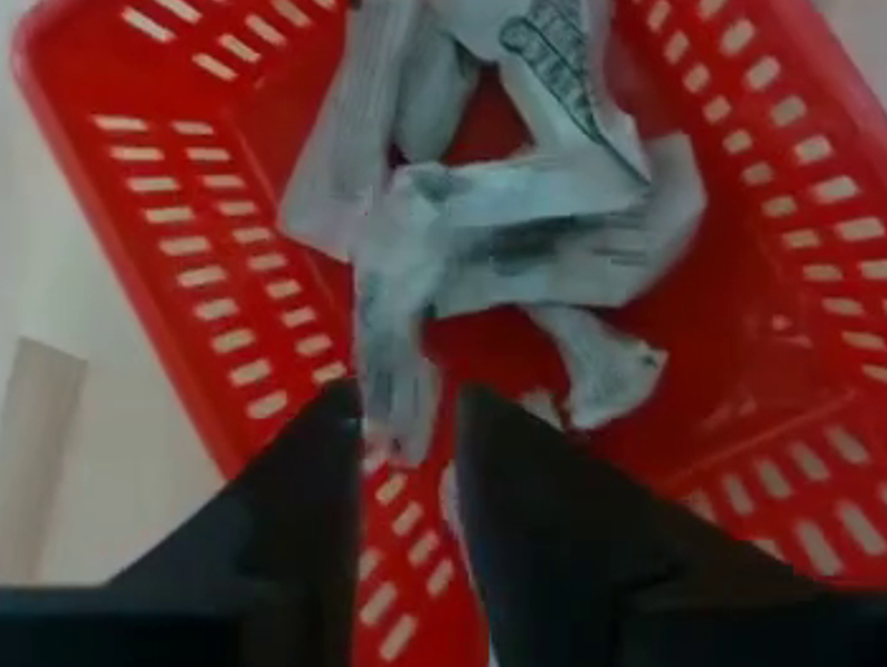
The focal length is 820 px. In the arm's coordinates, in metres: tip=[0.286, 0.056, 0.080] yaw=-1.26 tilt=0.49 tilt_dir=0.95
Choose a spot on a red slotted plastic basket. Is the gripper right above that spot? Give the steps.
Red slotted plastic basket: at (860, 427)
Going straight down, the gripper lands at: (486, 373)
Error right in the picture ≈ 0.070 m
Error up in the picture ≈ -0.007 m
Picture right, in the arm's axes = (cos(yaw), sin(yaw)) = (cos(-1.26), sin(-1.26)) = (0.306, -0.952)
Picture up, in the arm's axes = (-sin(yaw), cos(yaw)) = (0.952, 0.306)
Move = error right × picture right + error up × picture up = 0.070 × (0.306, -0.952) + (-0.007) × (0.952, 0.306) = (0.015, -0.069) m
New position = tip + move = (0.286, 0.056) + (0.015, -0.069) = (0.301, -0.013) m
Length of the move = √(0.015² + (-0.069)²) = 0.071 m
Lined up (within 0.02 m)? 0.071 ≥ 0.02, so no
